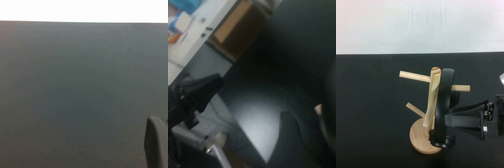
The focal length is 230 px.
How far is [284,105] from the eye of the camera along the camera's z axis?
0.500m

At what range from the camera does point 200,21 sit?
1.029 m

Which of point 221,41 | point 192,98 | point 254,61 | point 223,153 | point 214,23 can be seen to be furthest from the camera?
point 221,41

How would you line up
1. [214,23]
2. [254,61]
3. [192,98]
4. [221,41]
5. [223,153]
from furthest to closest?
[221,41] → [214,23] → [254,61] → [223,153] → [192,98]

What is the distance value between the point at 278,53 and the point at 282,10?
199mm

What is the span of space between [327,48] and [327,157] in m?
0.244

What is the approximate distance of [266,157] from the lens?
45.6cm

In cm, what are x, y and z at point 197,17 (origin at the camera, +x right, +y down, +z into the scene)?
(-26.0, -32.0, 109.7)

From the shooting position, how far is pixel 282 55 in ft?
2.000

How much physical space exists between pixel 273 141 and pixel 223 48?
1045mm

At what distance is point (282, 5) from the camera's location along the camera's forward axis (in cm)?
76.8

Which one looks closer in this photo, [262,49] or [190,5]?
[262,49]

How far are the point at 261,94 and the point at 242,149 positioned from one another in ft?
2.780

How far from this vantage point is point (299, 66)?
54.0cm

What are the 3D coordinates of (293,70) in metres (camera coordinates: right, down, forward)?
(0.098, -0.032, 0.546)

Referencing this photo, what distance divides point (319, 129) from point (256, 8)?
1.113 metres

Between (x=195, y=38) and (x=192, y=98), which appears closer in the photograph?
(x=192, y=98)

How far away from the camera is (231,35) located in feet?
4.603

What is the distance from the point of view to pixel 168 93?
384 mm

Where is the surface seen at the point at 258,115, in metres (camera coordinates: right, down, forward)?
(0.015, 0.074, 0.540)

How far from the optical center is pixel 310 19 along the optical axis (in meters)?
0.613

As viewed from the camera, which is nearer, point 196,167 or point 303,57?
point 196,167

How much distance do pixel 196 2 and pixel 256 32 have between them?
441mm
